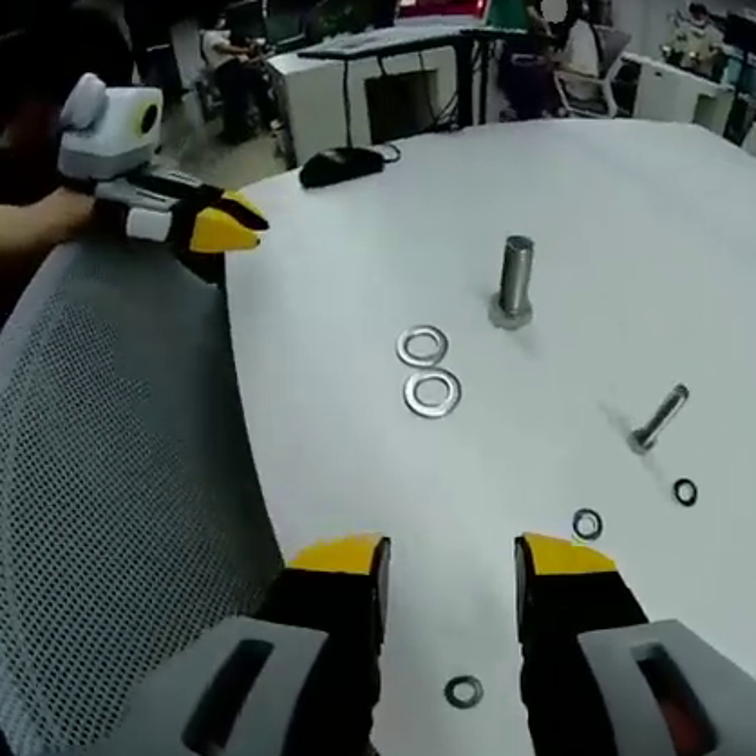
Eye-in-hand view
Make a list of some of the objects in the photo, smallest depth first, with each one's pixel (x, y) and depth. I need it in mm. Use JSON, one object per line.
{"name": "small metal washer", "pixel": [588, 525], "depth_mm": 185}
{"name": "small metal washer", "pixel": [686, 494], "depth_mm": 188}
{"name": "large metal bolt", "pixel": [642, 440], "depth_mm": 202}
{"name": "small metal washer", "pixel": [453, 384], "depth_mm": 243}
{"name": "large metal bolt", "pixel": [510, 308], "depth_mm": 256}
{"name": "black computer mouse", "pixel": [337, 165], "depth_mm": 417}
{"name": "white office chair", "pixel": [581, 94], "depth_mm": 1556}

